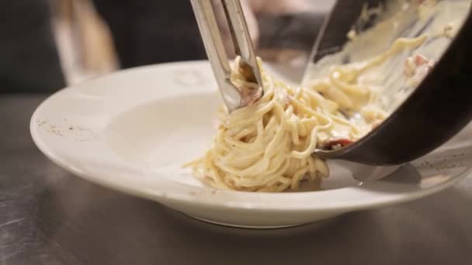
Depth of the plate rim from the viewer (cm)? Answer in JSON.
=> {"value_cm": 40.3}
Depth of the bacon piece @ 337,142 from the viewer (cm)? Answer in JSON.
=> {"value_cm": 47.9}
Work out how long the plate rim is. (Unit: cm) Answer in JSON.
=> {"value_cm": 25.9}
